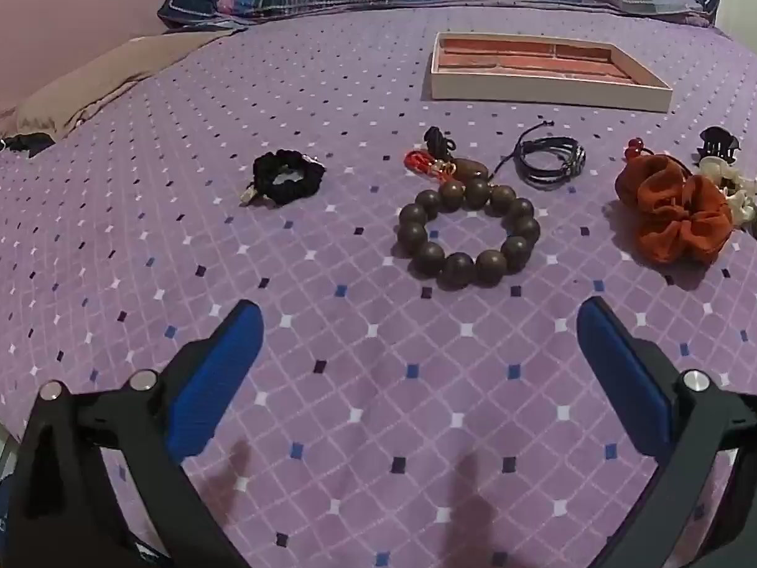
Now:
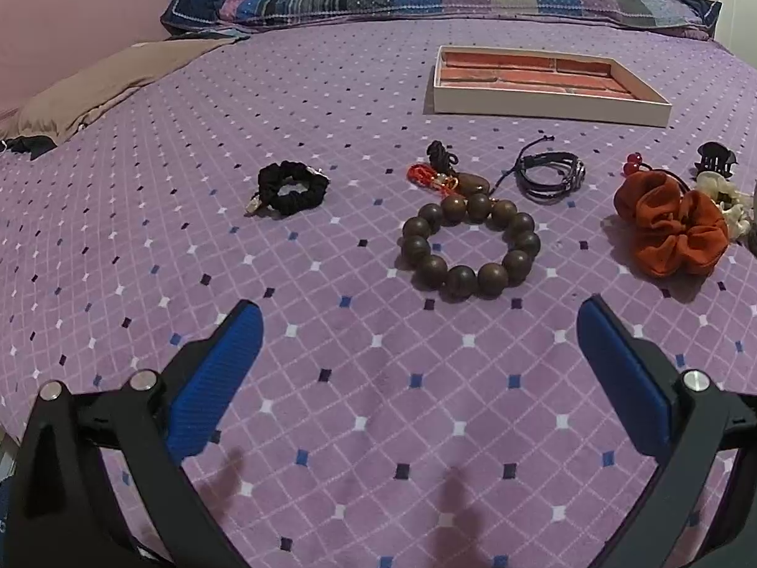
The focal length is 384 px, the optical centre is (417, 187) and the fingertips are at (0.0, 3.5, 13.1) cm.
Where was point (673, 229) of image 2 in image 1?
[676, 214]
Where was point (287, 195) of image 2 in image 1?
[283, 184]
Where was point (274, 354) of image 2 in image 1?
[269, 344]
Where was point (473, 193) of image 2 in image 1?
[471, 178]
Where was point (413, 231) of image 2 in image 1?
[410, 218]
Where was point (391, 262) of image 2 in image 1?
[387, 249]
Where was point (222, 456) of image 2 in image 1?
[218, 451]
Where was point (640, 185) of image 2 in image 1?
[641, 170]
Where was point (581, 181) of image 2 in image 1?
[582, 166]
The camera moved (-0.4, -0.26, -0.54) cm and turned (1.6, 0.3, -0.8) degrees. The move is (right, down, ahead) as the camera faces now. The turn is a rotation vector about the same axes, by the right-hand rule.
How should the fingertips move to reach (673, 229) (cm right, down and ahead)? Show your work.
In image 1: (676, 214)
Lens distortion: too large to triangulate
Estimated depth ≈ 21.9 cm
Right of the camera ≈ 17.5 cm
Down from the camera ≈ 2.9 cm
Offset = (right, down, depth) - fingertips = (17.5, 2.9, 21.9) - (0.0, 3.5, 13.1) = (17.5, -0.6, 8.8) cm
If I closed now, would that point be between the fingertips? no
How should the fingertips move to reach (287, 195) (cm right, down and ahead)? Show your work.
In image 1: (283, 184)
Lens distortion: small
Corrected for the turn = (283, 184) rotated by (-1.6, -0.3, 0.8) degrees = (281, 193)
Parallax in x = 281 - 287 = -6 px, too small to triangulate
Estimated depth ≈ 29.5 cm
Right of the camera ≈ -10.4 cm
Down from the camera ≈ 0.7 cm
Offset = (right, down, depth) - fingertips = (-10.4, 0.7, 29.5) - (0.0, 3.5, 13.1) = (-10.4, -2.8, 16.4) cm
If I closed now, would that point be between the fingertips? no
